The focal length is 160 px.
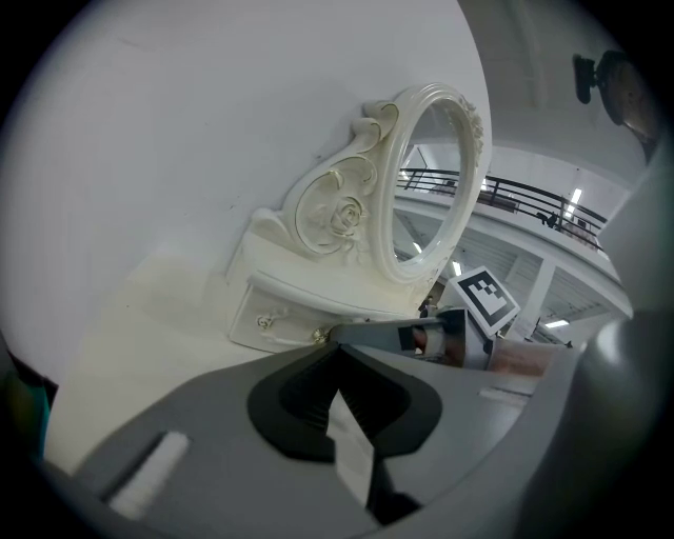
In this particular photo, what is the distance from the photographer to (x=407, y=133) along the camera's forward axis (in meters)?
0.24

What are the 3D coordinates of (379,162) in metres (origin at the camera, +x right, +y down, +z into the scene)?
(0.078, -0.191, 0.251)

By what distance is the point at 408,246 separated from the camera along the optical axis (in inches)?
173.76

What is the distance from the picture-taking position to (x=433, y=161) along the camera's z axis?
10.915 feet

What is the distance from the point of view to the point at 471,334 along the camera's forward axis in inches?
4.13

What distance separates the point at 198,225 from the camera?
7.16 inches

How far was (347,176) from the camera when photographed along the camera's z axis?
24.0 centimetres

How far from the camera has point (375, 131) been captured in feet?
0.71

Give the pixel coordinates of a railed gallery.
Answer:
(527,194)

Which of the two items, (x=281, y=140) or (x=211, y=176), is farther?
(x=281, y=140)

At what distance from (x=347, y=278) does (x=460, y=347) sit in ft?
0.82

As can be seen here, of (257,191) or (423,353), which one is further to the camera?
(257,191)

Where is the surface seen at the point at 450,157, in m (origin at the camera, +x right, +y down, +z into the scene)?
(2.872, -2.804, 3.008)

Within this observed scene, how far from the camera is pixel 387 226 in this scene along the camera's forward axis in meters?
0.32

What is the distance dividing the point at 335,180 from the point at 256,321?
0.722 ft

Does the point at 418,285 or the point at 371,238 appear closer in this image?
the point at 371,238

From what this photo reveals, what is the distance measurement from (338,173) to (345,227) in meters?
0.09

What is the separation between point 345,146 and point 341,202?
11.4cm
